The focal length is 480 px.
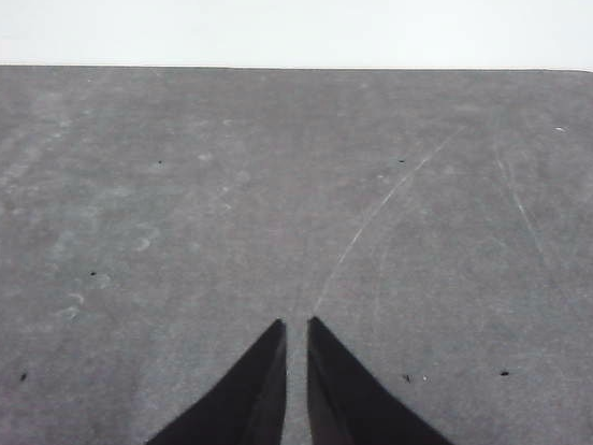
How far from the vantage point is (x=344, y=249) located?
1.146ft

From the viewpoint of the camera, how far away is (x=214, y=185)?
0.42m

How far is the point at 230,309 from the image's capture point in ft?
0.97

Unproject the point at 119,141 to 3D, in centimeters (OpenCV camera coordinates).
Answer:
(-17.6, -8.1, 48.2)

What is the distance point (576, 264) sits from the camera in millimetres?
346

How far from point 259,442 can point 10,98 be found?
2.001 feet

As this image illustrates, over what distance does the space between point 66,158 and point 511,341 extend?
39.5 centimetres

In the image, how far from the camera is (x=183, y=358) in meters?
0.26

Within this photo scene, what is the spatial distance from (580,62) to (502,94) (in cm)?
16.9

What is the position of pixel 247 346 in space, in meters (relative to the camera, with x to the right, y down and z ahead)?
(-0.027, 0.069, 0.271)

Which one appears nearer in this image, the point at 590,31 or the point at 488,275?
the point at 488,275

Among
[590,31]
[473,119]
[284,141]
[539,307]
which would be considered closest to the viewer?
[539,307]

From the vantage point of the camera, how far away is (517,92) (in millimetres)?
650

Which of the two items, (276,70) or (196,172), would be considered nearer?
(196,172)

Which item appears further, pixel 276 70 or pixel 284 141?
pixel 276 70

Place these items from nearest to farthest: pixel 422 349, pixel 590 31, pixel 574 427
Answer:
pixel 574 427 < pixel 422 349 < pixel 590 31

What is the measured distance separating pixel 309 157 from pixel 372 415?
0.40 meters

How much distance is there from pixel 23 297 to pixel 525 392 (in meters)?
0.29

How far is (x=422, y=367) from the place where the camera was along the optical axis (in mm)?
264

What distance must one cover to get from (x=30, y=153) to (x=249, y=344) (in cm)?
31.7

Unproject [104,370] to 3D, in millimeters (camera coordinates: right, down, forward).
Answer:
(-100, 77, 255)

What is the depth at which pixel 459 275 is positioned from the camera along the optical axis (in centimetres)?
33.0

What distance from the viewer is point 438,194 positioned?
420mm
